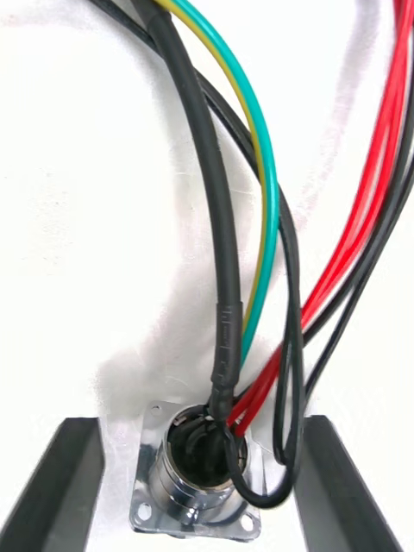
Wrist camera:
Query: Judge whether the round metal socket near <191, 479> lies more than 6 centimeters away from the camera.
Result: Yes
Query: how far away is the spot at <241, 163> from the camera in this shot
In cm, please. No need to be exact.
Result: 9 centimeters from the camera.
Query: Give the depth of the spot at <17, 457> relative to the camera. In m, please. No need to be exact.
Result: I'd estimate 0.12 meters.
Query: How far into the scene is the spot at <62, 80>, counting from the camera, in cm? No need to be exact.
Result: 8 centimeters or so.
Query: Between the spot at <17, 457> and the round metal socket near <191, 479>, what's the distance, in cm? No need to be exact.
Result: About 7 centimeters.
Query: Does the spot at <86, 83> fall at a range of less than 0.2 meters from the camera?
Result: Yes
